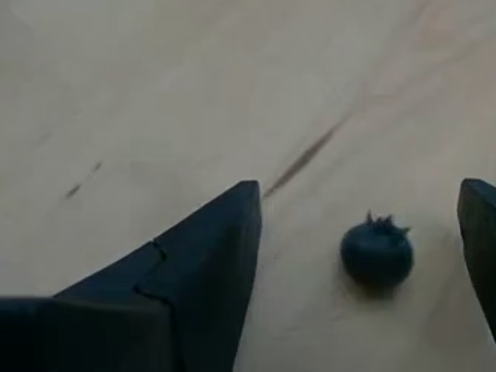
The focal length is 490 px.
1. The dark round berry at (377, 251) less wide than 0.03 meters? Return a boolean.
True
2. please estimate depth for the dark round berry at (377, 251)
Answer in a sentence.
The camera sees the dark round berry at (377, 251) at a depth of 11.5 centimeters.
